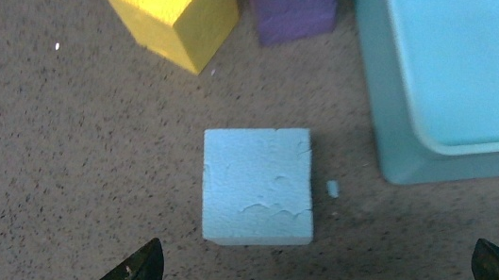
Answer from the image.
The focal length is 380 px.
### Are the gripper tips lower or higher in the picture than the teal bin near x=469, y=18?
lower

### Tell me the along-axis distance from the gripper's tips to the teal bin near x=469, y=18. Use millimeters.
233 mm

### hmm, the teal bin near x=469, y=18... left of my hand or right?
right

